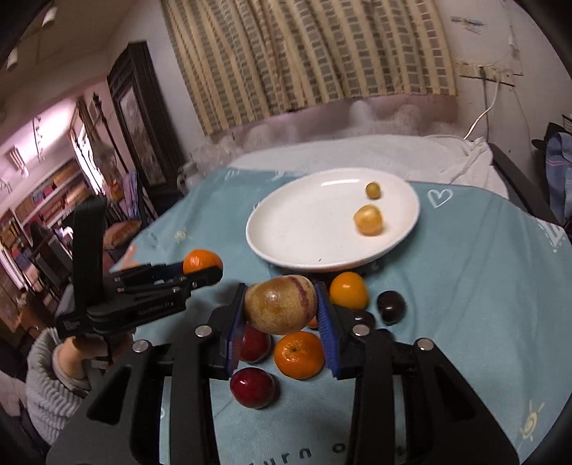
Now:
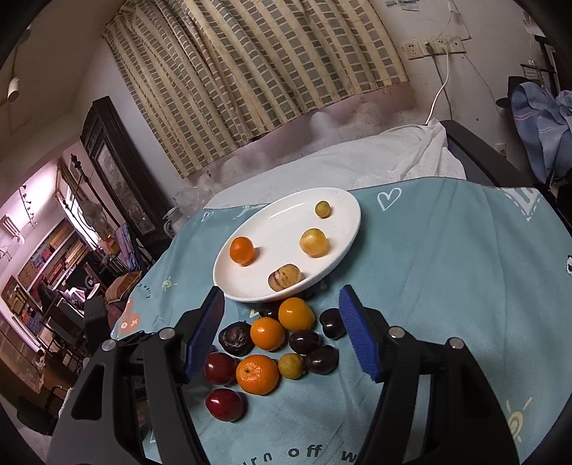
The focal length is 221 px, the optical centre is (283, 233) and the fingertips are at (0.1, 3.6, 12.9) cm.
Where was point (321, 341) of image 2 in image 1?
[374, 323]
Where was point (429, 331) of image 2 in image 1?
[482, 329]
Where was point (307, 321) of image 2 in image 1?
[363, 300]
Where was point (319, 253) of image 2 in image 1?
[371, 232]
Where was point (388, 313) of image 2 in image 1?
[445, 307]
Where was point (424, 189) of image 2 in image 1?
[475, 198]
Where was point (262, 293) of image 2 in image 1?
[306, 261]
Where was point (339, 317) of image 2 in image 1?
[401, 301]
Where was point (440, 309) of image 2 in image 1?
[491, 311]
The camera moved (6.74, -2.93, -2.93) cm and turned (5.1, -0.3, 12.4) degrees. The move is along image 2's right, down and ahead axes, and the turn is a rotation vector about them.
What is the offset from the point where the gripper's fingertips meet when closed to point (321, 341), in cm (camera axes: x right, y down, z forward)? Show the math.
In image 1: (374, 323)
Lens distortion: too large to triangulate
Depth ≈ 20.8 cm
Right of the camera ≈ 4.0 cm
Down from the camera ≈ 11.2 cm
Offset = (right, down, depth) − fingertips = (4.0, 11.2, 20.8) − (0.1, 3.6, 12.9) = (3.9, 7.6, 7.9) cm
Between the fingers? no
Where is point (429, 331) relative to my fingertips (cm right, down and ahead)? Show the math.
In image 1: (482, 329)
Lens distortion: too large to triangulate
Depth ≈ 14.3 cm
Right of the camera ≈ 12.4 cm
Down from the camera ≈ 8.2 cm
Offset = (right, down, depth) − fingertips = (12.4, 8.2, 14.3) − (0.1, 3.6, 12.9) = (12.3, 4.6, 1.4) cm
Between the fingers? no
